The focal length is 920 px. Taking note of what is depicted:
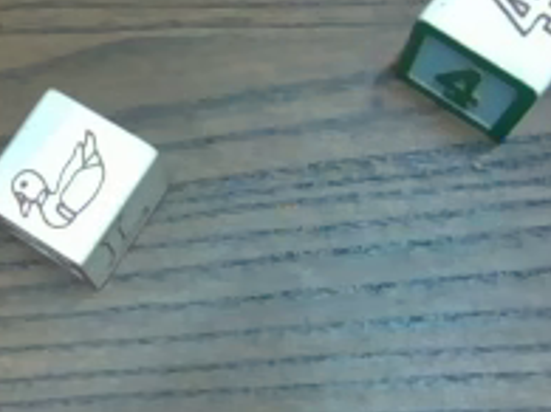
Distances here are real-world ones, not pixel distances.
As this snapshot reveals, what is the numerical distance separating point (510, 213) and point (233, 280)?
0.06 metres

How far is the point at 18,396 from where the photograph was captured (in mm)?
211

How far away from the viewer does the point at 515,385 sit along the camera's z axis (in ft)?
0.72

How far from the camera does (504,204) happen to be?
0.23 metres

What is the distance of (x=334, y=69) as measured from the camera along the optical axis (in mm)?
237

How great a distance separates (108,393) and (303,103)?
85 millimetres

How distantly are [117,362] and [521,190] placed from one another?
10.1 cm

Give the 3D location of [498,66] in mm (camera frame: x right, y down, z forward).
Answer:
(43, -28, 206)

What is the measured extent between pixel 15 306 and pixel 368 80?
0.10 m

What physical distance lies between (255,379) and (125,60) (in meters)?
0.09

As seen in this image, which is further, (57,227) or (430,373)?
(430,373)

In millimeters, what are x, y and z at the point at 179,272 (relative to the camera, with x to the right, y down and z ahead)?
(-23, 16, 222)

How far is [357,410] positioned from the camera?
0.21 meters

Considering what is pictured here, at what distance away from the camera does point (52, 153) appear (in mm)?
198

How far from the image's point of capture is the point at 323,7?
242mm

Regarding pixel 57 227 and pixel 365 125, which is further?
pixel 365 125

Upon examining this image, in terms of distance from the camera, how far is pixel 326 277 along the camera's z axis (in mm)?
223

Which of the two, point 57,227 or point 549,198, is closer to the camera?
point 57,227

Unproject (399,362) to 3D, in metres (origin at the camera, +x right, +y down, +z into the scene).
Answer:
(0.027, 0.036, 0.218)

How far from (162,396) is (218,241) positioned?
0.130ft

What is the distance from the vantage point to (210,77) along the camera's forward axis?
0.24m
